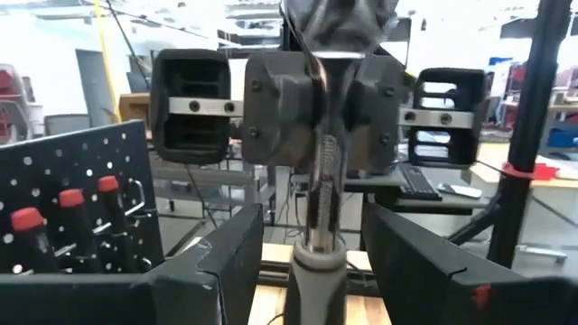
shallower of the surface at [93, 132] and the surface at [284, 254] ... the surface at [93, 132]
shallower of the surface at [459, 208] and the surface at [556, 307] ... the surface at [556, 307]
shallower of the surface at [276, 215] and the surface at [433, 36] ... the surface at [276, 215]
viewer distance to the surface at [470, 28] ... 4490 millimetres
